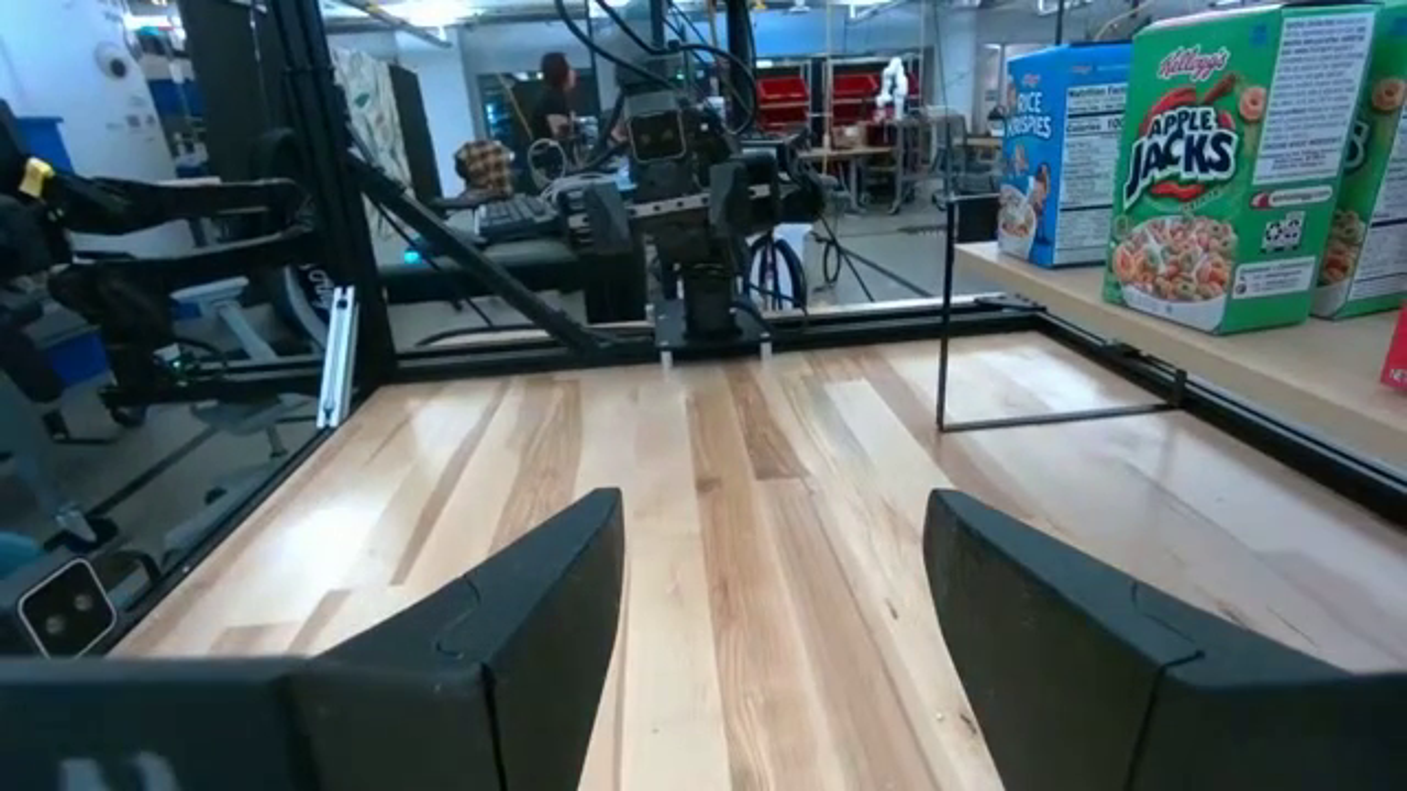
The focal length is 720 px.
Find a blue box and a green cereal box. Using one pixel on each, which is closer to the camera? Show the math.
Blue box: at (1067, 80), depth ≈ 38.9 cm
Green cereal box: at (1243, 75), depth ≈ 26.2 cm
Compare the depths: 26.2 < 38.9
Closer: green cereal box
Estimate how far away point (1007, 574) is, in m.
0.08
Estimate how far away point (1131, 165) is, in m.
0.33
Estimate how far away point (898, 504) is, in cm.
47.0
